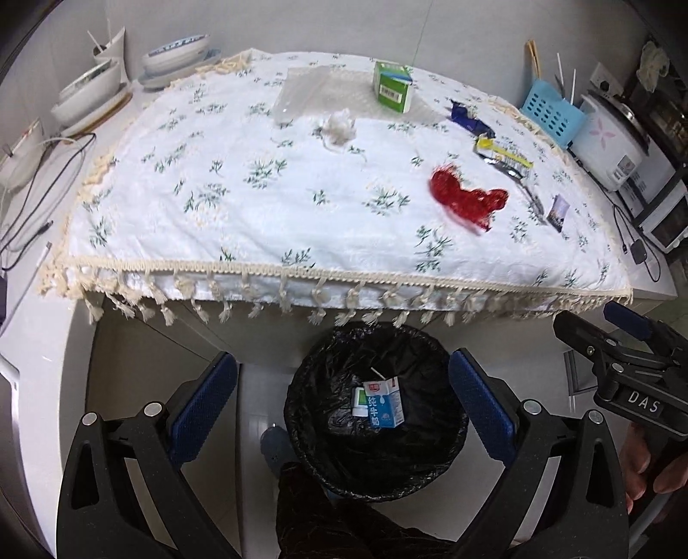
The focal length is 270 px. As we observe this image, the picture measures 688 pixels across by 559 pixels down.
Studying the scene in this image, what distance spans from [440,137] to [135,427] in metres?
0.396

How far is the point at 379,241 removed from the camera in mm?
200

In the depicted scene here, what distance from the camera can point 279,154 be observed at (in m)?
0.241

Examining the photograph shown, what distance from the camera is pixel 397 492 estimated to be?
0.292m

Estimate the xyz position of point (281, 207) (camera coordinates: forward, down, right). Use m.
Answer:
(0.208, -0.062, -0.049)

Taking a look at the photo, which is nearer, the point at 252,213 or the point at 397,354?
the point at 252,213

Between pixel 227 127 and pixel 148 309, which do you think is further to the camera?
pixel 227 127

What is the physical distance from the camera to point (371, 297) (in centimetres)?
24.0

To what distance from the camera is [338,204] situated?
21.7 cm

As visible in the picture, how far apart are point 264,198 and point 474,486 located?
4.261ft

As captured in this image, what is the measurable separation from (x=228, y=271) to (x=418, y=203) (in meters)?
0.177

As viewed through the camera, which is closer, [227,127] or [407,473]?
[227,127]

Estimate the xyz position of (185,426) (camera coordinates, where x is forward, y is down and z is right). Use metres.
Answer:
(0.062, 0.044, -0.047)

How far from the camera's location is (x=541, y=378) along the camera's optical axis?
103.1 centimetres

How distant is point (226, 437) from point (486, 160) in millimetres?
935

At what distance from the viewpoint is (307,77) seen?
0.351m

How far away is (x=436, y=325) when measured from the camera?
0.432 metres
